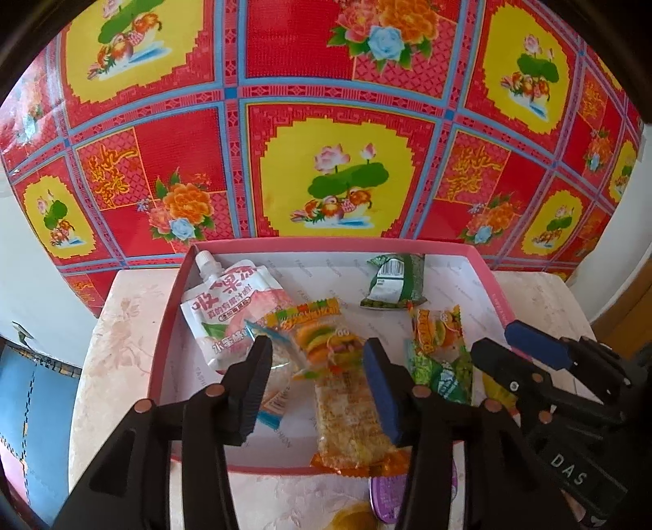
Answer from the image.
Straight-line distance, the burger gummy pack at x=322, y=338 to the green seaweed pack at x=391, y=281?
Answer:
8.9 centimeters
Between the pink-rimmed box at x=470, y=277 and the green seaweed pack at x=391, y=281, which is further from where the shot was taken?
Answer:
the pink-rimmed box
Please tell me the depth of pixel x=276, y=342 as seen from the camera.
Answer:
14.1 centimeters
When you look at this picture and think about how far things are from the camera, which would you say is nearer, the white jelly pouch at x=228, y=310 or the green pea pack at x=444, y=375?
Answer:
the green pea pack
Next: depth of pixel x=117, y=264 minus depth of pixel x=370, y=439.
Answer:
10.1 centimeters
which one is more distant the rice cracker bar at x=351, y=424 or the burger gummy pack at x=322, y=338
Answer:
the burger gummy pack
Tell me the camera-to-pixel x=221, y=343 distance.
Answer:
14.5 centimeters
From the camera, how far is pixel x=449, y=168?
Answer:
16.5 centimeters
